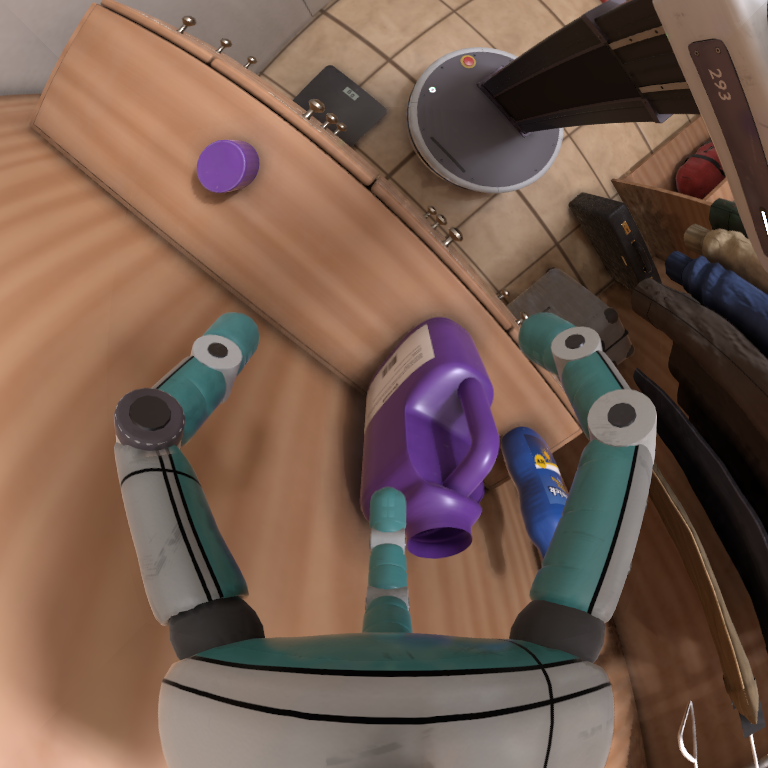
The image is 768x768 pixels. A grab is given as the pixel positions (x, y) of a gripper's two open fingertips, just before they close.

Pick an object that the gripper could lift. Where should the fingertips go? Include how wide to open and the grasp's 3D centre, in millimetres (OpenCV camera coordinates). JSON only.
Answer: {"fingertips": [[232, 199], [233, 131]], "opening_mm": 77, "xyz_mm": [-161, -232, 302]}

